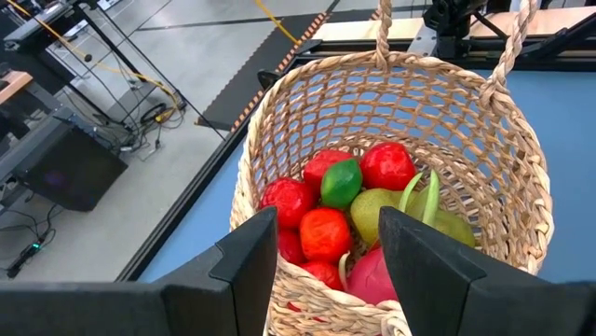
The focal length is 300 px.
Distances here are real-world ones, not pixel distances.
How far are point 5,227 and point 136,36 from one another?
10.143ft

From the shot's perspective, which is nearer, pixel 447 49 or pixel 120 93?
pixel 447 49

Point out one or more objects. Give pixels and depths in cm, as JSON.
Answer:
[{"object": "lime", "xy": [342, 182], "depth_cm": 38.5}]

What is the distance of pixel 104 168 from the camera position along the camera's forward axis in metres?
2.289

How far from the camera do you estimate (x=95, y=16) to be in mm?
2778

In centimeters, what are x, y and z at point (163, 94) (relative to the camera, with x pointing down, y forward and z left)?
(-74.6, 294.3, 134.4)

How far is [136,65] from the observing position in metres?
3.203

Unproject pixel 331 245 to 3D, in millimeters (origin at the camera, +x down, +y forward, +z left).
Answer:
(89, 364, -37)

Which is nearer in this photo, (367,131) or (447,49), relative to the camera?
(367,131)

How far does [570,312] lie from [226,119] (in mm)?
2366

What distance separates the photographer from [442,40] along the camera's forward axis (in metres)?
0.558

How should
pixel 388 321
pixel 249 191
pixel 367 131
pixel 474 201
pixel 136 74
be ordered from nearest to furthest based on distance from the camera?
1. pixel 388 321
2. pixel 249 191
3. pixel 474 201
4. pixel 367 131
5. pixel 136 74

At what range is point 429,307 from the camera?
72 mm

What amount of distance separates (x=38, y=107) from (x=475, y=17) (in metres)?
2.807

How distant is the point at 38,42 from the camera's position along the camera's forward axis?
2.251m

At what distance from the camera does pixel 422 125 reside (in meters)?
0.423

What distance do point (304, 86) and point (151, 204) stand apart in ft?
6.479

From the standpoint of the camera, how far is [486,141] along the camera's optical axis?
0.326m
